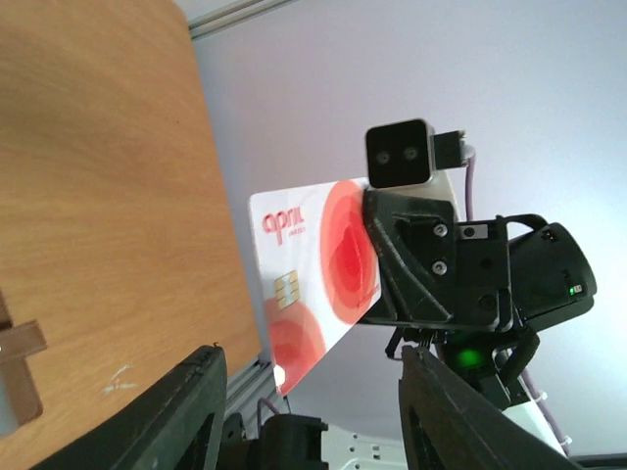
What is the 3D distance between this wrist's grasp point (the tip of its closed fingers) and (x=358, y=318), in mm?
49

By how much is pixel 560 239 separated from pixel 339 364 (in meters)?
0.573

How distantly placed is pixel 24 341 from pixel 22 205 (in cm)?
13.8

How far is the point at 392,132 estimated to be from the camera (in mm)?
248

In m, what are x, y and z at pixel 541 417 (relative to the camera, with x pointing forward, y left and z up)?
(0.352, -0.214, -0.172)

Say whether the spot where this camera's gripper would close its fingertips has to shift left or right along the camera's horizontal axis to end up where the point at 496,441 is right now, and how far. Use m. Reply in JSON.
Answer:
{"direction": "right", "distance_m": 0.026}

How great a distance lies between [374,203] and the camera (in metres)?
0.158

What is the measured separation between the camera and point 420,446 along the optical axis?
0.261 ft

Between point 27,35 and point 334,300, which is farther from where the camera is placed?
point 27,35

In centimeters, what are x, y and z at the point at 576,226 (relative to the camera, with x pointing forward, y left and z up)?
(65.8, -46.1, 1.0)

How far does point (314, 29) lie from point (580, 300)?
2.293 ft

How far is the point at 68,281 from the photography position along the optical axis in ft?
1.162

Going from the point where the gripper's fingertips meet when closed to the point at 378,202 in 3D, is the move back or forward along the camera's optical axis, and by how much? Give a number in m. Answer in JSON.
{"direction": "forward", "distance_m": 0.063}

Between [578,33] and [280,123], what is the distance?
55.0 cm

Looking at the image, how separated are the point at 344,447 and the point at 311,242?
16.18 inches

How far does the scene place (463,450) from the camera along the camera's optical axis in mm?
55

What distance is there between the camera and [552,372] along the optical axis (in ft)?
2.207

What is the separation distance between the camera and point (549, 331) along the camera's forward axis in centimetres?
66.9

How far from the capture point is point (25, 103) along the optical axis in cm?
35.8

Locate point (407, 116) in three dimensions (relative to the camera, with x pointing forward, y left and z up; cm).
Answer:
(72.4, -18.3, 22.0)

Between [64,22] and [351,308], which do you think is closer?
[351,308]

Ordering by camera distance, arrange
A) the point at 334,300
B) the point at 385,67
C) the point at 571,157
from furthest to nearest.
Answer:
the point at 385,67
the point at 571,157
the point at 334,300

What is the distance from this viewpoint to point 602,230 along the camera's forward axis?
64.8cm

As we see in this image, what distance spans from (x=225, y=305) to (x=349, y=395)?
1.049 feet

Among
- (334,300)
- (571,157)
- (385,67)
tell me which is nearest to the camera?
(334,300)

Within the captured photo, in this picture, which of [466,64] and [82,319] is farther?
[466,64]

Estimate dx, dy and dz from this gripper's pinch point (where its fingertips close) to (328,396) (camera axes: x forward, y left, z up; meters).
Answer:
(0.673, -0.036, -0.296)
